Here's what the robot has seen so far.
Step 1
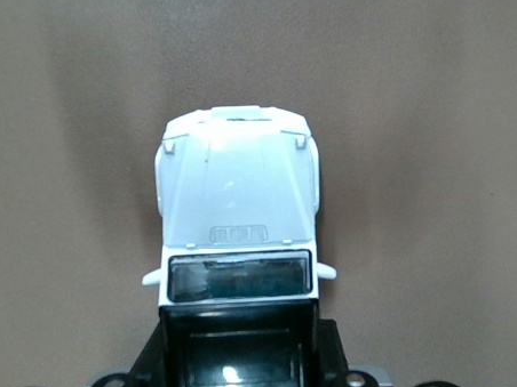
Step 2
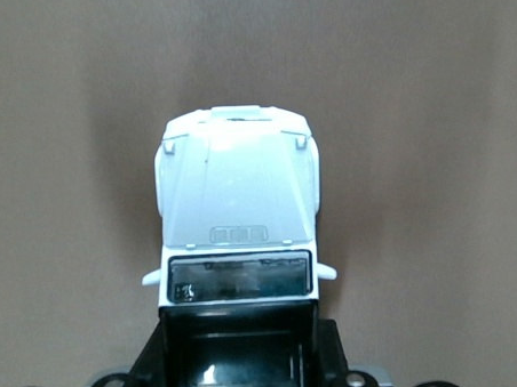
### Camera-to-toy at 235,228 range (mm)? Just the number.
132

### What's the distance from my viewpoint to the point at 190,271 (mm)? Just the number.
131

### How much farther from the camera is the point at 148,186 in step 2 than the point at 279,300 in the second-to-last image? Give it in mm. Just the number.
33

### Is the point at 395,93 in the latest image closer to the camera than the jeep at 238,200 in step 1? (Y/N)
N

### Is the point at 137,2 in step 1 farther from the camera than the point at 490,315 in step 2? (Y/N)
N

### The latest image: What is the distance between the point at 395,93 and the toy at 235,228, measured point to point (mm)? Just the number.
74

